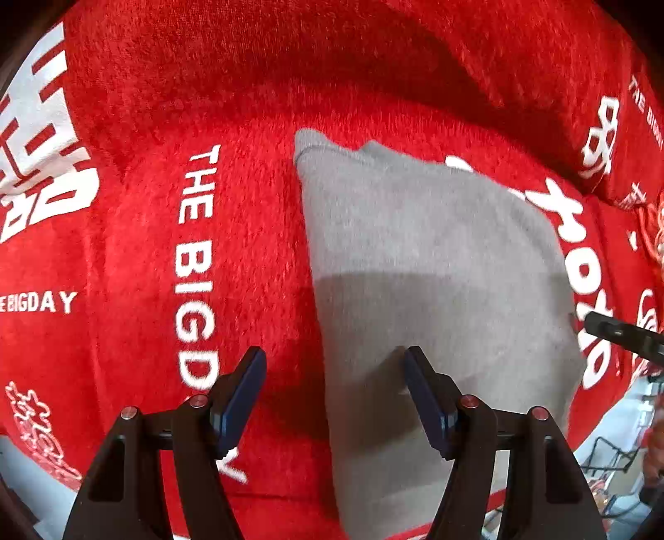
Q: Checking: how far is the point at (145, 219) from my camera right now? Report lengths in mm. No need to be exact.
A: That's 183 millimetres.
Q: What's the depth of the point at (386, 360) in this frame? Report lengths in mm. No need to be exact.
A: It's roughly 118 millimetres from the lens.
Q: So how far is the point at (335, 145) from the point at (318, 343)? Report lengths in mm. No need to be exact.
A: Looks like 135 millimetres.
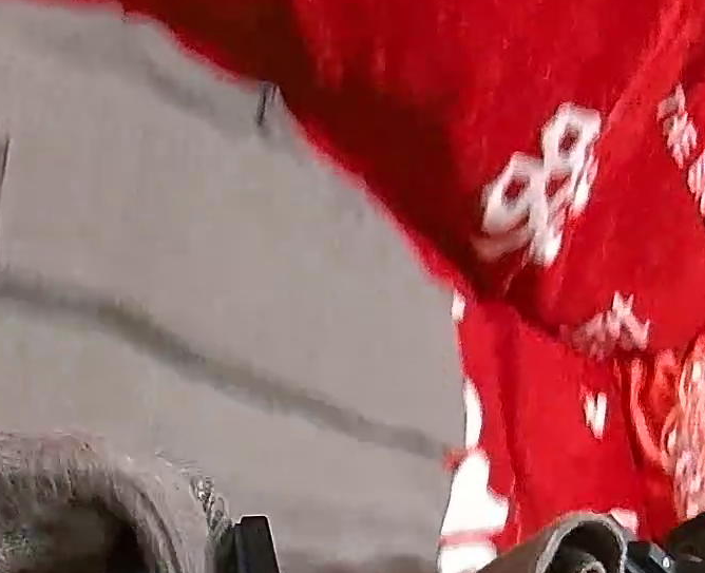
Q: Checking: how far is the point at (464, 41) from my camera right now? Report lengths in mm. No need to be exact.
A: That's 444 millimetres.
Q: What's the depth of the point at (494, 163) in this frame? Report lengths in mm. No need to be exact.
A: It's roughly 531 millimetres from the lens.
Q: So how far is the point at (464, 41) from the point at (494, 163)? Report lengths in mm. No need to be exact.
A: Looks like 118 millimetres.
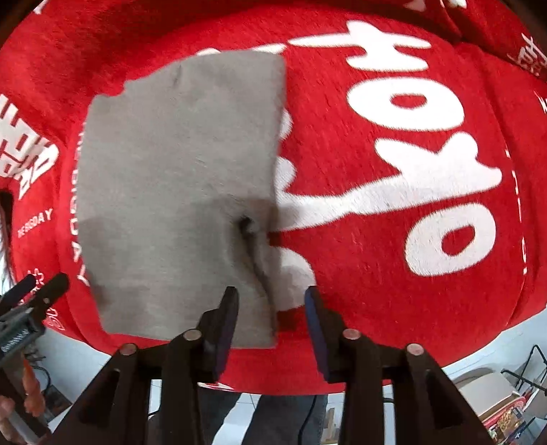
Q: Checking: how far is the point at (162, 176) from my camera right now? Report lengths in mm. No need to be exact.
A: That's 142 millimetres.
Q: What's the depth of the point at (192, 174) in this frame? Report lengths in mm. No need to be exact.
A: It's roughly 137 millimetres from the lens.
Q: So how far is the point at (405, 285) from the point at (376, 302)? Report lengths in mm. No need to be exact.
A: Looks like 29 millimetres.
